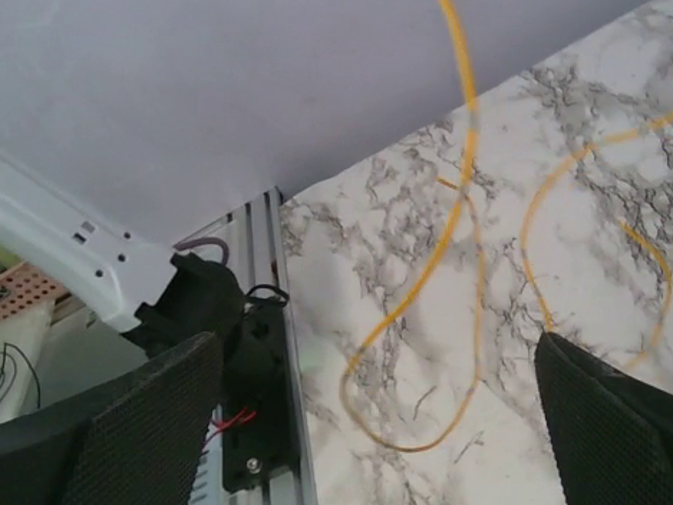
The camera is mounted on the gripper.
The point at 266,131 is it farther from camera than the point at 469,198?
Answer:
yes
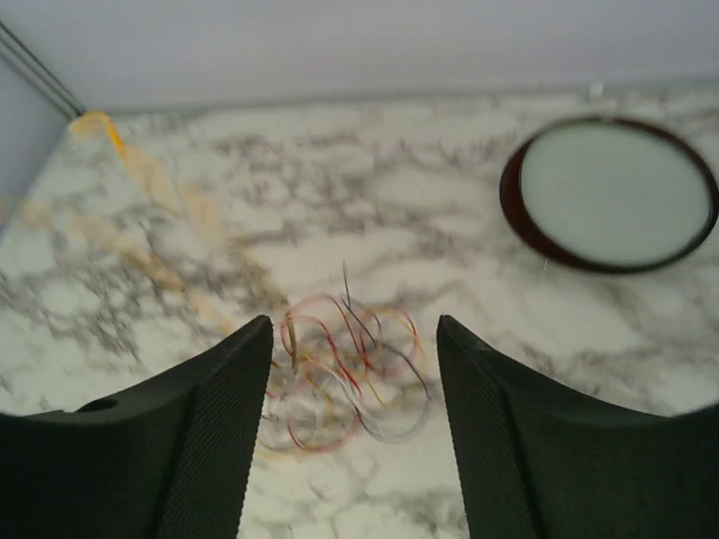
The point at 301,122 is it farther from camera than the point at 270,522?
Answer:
yes
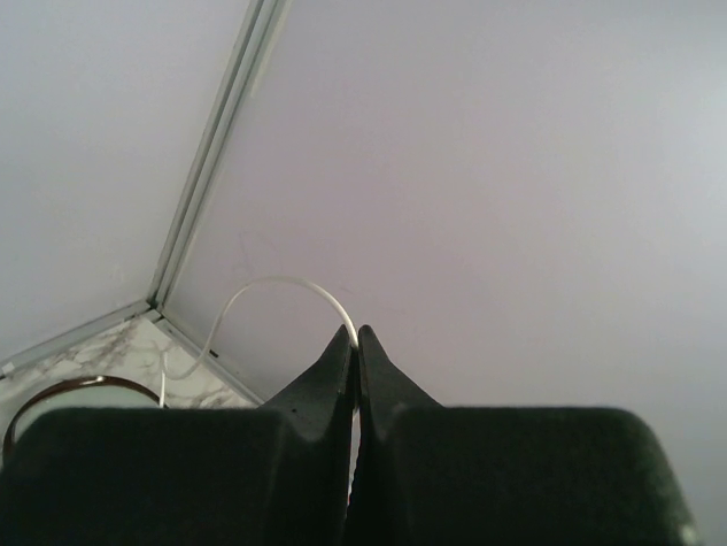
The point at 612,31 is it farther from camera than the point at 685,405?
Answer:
no
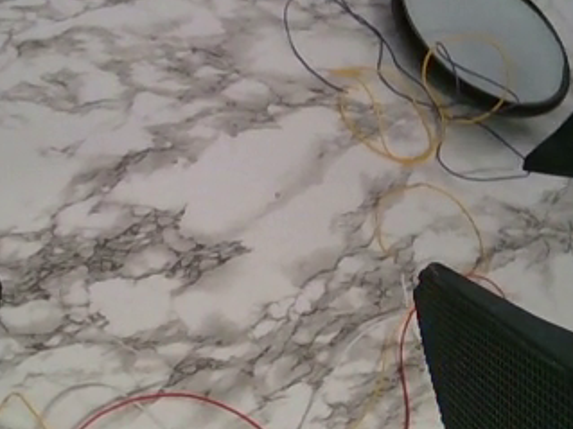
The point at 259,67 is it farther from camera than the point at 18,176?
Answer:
yes
